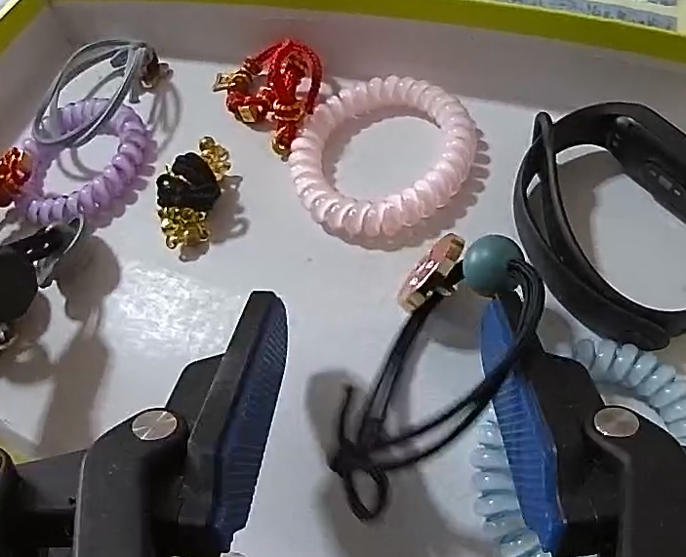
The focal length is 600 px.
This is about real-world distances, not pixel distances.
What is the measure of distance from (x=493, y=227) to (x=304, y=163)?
2.09 inches

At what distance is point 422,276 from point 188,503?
83 millimetres

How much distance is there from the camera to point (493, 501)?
0.115 meters

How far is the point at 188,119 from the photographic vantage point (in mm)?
188

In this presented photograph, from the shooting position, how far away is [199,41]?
19.6cm

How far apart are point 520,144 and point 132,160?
116 millimetres

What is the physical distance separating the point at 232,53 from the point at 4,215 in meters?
0.098

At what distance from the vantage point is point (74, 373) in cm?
15.0

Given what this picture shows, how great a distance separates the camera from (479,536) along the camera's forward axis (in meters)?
0.116

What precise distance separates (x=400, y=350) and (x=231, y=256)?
0.053m

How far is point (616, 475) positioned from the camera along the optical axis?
0.242 ft

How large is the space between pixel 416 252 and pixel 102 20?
0.156m

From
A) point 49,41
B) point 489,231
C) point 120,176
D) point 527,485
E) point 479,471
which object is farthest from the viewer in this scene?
point 49,41

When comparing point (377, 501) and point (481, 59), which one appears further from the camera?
point (481, 59)

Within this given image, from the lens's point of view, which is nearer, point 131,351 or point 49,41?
point 131,351

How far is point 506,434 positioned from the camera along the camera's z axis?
102 mm

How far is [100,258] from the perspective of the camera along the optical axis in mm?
166

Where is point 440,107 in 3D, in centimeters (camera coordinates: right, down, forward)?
(2.8, -4.8, 16.3)

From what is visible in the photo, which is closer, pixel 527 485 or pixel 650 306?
pixel 527 485

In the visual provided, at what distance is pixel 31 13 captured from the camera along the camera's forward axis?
20.4 cm

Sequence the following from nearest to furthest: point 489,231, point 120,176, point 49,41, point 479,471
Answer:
point 479,471 < point 489,231 < point 120,176 < point 49,41

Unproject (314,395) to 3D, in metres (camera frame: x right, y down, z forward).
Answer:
(-0.007, 0.027, 0.138)

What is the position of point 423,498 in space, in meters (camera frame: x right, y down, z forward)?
(0.016, 0.048, 0.122)
